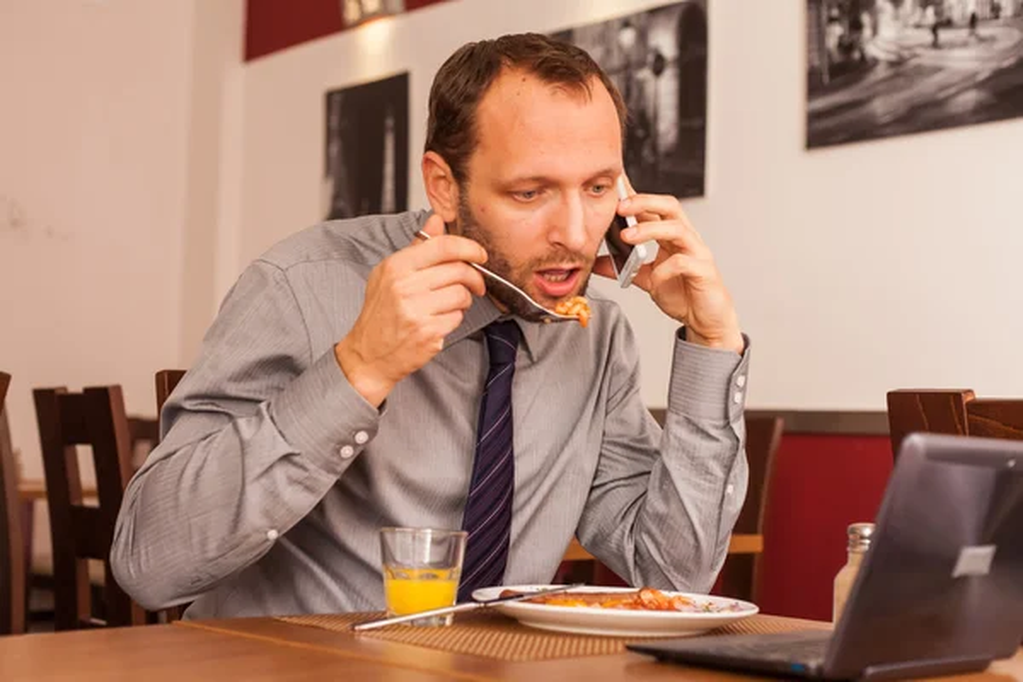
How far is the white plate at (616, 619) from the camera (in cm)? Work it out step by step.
Opposite edges: (473, 597), (754, 613)
Real size ≈ 25.9 cm
Apparent size = √((754 - 473)² + (613 - 597)²) = 281 px
Focal length ≈ 1290 px
Distance = focal length × real size / apparent size = 1290 × 25.9 / 281 = 118.9 cm
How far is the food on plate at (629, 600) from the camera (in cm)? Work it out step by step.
Opposite edges: (499, 598), (715, 603)
Real size ≈ 21.8 cm
Apparent size = √((715 - 499)² + (603 - 598)²) = 216 px
Distance = focal length × real size / apparent size = 1290 × 21.8 / 216 = 130.2 cm
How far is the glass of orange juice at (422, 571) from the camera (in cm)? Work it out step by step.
Opposite edges: (424, 528), (424, 626)
Real size ≈ 9.4 cm
Apparent size = 626 - 528 = 98 px
Distance = focal length × real size / apparent size = 1290 × 9.4 / 98 = 123.7 cm
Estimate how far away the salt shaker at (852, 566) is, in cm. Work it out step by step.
Opposite edges: (862, 522), (835, 622)
Real size ≈ 9.6 cm
Apparent size = √((862 - 835)² + (622 - 522)²) = 104 px
Distance = focal length × real size / apparent size = 1290 × 9.6 / 104 = 119.1 cm
